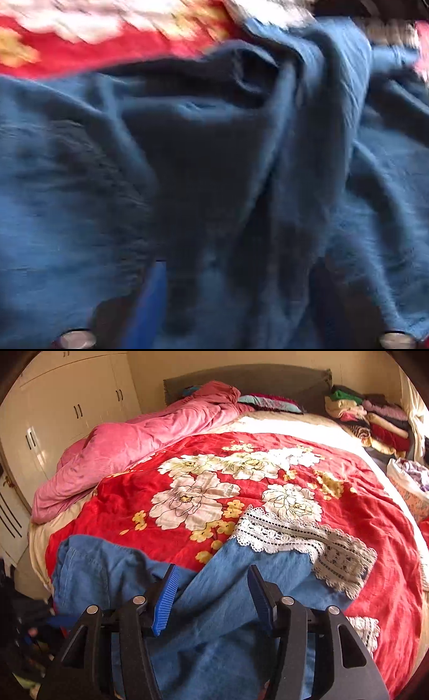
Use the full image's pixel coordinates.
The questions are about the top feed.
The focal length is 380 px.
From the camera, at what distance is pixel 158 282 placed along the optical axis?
0.351 ft

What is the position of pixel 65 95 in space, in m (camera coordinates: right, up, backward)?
(-0.070, 0.037, -0.167)

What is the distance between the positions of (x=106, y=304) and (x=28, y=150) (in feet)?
0.302

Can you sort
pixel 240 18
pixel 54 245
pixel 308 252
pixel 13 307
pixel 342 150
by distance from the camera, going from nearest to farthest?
pixel 13 307
pixel 54 245
pixel 308 252
pixel 342 150
pixel 240 18

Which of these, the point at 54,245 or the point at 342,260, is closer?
the point at 54,245

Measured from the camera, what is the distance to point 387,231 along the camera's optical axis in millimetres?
192

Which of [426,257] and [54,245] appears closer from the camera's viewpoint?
[54,245]

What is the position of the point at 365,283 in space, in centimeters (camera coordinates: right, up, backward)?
(7.3, -5.3, -16.9)

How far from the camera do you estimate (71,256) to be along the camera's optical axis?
14.9 cm

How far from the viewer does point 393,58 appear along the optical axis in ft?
0.947

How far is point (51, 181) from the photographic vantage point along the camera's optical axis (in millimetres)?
156

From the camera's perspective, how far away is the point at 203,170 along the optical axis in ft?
0.558

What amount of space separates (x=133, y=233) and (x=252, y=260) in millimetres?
53

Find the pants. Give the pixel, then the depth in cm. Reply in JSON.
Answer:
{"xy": [18, 185], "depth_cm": 15.0}

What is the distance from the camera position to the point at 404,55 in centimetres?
29.4

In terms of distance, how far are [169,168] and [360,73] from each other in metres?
0.144

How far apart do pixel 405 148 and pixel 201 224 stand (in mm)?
153

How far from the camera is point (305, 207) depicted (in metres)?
0.184
